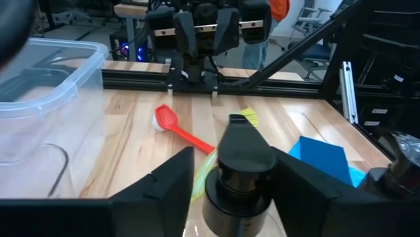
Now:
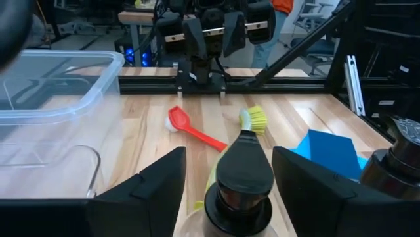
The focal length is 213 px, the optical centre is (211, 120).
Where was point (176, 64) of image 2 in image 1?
[169, 60]
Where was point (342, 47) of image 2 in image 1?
[338, 53]
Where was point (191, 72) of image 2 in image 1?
[183, 70]
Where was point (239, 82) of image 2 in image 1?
[232, 83]
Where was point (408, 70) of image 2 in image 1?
[402, 79]
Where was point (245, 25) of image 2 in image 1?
[239, 23]
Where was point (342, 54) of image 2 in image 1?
[338, 60]
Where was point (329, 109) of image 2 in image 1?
[322, 115]
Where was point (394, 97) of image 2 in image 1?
[387, 106]
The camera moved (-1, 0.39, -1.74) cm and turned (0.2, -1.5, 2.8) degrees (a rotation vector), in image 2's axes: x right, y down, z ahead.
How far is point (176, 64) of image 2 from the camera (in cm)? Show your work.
Same point in image 1: (169, 60)
Lens distortion: small
With the camera's turn undone = (169, 60) rotated by (-0.2, 1.5, -2.8) degrees = (172, 63)
Disparity in x = 172 - 176 = -4 px, too small to triangulate
Depth: about 66.5 cm
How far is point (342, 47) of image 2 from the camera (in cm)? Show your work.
Same point in image 1: (338, 53)
Lens distortion: small
With the camera's turn undone = (338, 53) rotated by (-0.2, 1.5, -2.8) degrees = (342, 46)
Disparity in y = 46 - 47 = -1 px, too small to triangulate
Depth: about 52.1 cm
